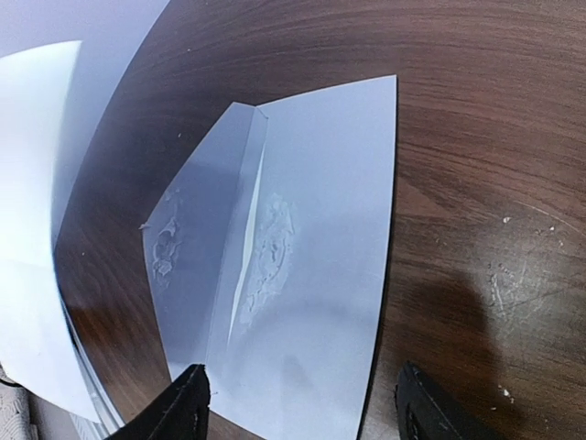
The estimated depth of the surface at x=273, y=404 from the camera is 5.9 in.
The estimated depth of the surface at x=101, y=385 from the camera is 10.4 in.
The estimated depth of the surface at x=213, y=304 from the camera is 7.6 in.
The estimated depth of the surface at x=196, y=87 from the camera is 11.7 in.
